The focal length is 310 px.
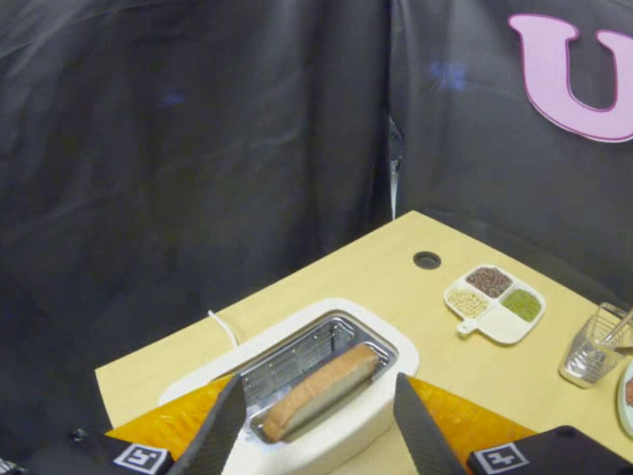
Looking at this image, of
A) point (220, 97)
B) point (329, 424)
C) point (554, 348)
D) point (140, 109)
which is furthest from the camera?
point (220, 97)

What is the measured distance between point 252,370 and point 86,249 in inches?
17.00

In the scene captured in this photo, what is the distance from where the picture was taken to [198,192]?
53.9 centimetres

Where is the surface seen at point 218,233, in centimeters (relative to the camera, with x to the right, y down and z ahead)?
(-19.2, -1.1, 59.5)

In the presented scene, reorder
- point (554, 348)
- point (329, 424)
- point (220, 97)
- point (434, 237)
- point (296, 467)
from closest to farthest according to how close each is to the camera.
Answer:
point (296, 467)
point (329, 424)
point (554, 348)
point (220, 97)
point (434, 237)

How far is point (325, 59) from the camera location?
0.555 m

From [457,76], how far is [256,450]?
779 millimetres

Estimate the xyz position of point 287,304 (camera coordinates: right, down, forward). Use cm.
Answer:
(-4.9, 12.5, 50.1)

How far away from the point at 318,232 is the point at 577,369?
0.626m

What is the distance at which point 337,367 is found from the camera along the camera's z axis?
166 millimetres

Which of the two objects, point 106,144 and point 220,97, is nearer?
point 106,144

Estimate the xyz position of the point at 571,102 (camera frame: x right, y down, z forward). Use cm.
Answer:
(47.3, -31.3, 39.0)

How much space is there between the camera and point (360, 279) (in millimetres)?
548

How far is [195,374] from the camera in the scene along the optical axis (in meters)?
0.211

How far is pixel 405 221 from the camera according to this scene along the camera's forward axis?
0.725m

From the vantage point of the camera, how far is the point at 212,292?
63.6 cm

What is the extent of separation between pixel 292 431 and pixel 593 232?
0.677 metres

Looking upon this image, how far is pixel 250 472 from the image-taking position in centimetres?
14.0

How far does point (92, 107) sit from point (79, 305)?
41.2cm

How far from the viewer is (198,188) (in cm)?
53.7

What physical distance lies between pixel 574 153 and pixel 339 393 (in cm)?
63.5

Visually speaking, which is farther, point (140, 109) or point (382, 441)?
point (140, 109)

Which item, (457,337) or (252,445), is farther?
(457,337)
